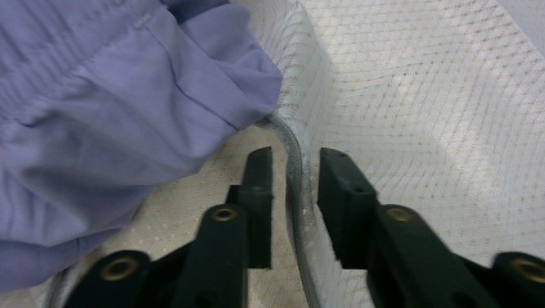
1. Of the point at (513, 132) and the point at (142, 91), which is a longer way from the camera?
point at (513, 132)
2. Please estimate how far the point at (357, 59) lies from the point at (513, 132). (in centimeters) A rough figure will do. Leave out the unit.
11
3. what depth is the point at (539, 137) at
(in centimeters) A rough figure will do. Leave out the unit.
17
